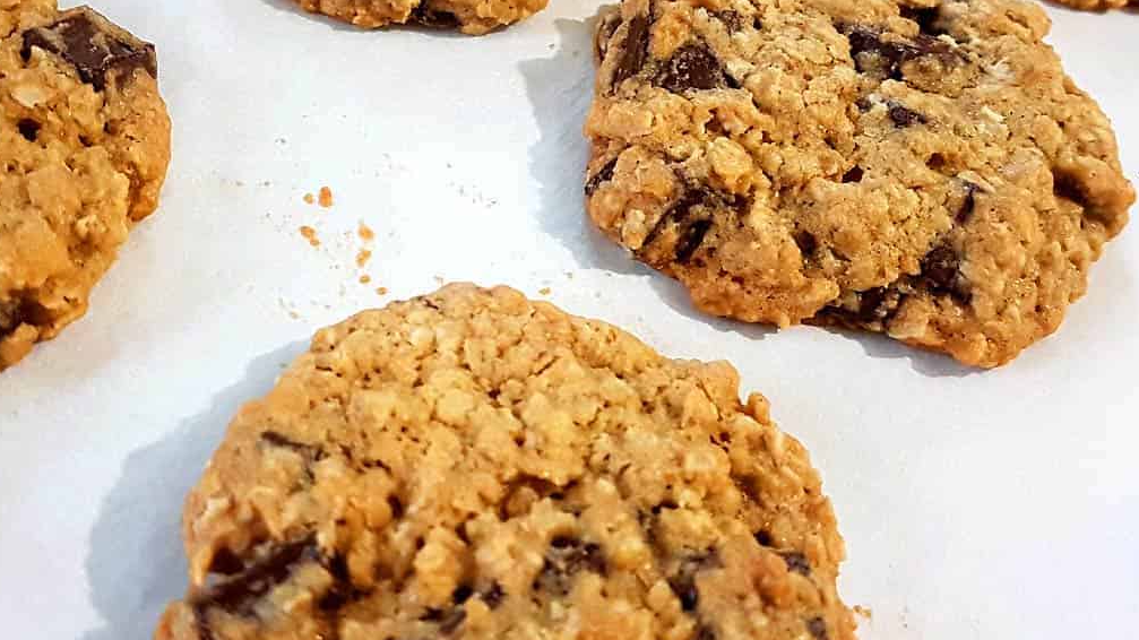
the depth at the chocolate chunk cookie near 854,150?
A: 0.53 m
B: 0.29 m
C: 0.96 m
B
